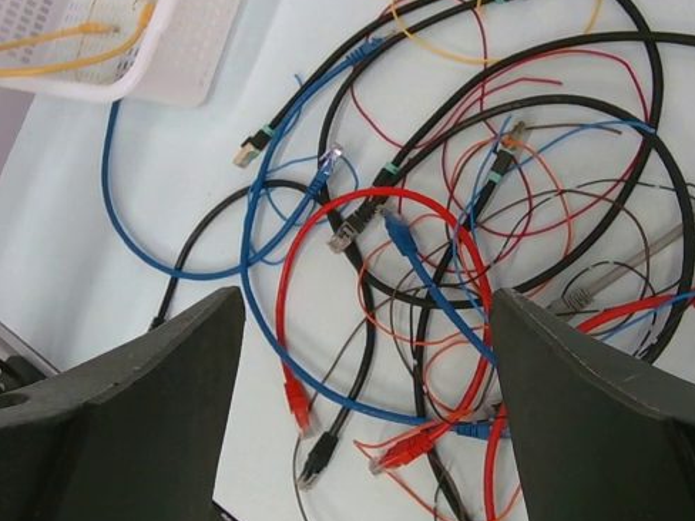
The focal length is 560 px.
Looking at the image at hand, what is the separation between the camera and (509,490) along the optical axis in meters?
0.34

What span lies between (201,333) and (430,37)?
1.199 ft

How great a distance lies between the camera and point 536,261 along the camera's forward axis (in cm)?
35.2

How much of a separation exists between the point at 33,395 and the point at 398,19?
41.3 cm

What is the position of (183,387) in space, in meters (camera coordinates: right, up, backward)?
(-0.030, -0.023, -0.104)

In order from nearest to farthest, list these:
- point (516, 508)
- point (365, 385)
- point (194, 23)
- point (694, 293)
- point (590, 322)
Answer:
point (694, 293), point (590, 322), point (516, 508), point (365, 385), point (194, 23)

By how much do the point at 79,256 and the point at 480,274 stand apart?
0.42 m

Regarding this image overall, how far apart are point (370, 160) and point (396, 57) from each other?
84mm

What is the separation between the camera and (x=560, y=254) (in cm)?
34.6

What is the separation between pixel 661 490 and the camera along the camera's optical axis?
0.06 m

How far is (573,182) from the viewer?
1.144 ft

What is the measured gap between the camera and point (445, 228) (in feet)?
1.26

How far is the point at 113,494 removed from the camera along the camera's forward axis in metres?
0.08

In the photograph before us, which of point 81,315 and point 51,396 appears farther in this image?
point 81,315

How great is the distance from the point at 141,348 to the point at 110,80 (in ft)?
1.84

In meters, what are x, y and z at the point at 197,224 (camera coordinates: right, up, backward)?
(-0.132, 0.032, -0.496)

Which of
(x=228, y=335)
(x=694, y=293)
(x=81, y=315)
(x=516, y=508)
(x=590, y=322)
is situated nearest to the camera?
(x=228, y=335)

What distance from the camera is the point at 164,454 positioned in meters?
0.10

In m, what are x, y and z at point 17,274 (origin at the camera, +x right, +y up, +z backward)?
(-0.353, -0.014, -0.607)

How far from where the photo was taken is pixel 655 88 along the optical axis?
32.9 cm

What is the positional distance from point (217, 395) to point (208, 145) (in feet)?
1.36

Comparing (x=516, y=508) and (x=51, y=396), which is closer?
(x=51, y=396)

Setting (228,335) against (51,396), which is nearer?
(51,396)
